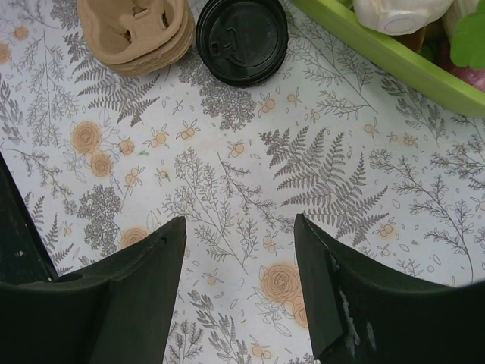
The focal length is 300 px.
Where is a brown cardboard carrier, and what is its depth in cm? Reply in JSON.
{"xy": [126, 26], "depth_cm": 33.0}
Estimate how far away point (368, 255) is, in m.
0.306
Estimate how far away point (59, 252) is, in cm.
36.2
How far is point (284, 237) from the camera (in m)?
0.321
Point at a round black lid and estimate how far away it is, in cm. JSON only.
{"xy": [241, 34], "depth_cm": 30.4}
